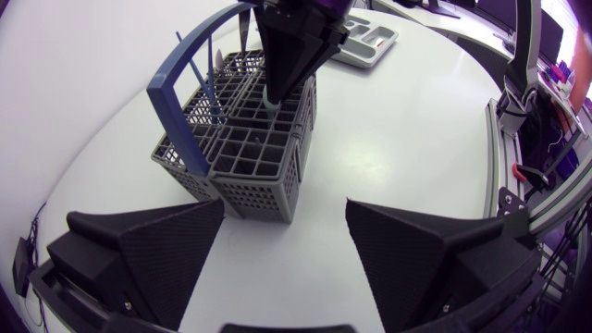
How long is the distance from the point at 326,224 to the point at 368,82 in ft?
1.039

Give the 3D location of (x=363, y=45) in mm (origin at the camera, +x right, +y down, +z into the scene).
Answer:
(192, -267, 460)

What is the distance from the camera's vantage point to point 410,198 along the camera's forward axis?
0.254 m

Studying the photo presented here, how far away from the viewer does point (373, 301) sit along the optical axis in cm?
18.3

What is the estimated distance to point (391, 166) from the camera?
28.8 cm

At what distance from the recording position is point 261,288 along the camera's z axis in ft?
0.687

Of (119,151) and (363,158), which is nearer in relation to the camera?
(363,158)

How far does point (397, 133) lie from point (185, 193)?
363 millimetres

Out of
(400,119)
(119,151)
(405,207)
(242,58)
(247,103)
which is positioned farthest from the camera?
(119,151)

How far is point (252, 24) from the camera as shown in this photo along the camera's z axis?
73.2 cm

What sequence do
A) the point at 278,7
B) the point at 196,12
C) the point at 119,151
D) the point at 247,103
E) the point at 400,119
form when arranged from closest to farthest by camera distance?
the point at 278,7, the point at 247,103, the point at 400,119, the point at 119,151, the point at 196,12

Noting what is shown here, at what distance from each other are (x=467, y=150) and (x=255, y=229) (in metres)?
0.393

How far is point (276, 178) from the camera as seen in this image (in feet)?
0.523

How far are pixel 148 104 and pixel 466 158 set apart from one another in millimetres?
744

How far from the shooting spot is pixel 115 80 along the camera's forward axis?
0.447 metres

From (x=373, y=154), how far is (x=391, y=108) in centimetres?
12.2

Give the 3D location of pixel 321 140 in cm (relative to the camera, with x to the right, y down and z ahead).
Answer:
(5.5, -1.7, 33.3)

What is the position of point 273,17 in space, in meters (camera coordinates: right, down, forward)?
(-0.010, -0.093, 0.124)

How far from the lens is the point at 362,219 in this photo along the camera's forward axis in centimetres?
8.8

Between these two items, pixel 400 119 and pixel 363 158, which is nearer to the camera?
pixel 363 158

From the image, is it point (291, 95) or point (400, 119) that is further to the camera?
point (400, 119)

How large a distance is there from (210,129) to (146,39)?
55.4 cm

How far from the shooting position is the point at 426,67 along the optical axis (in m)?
0.446
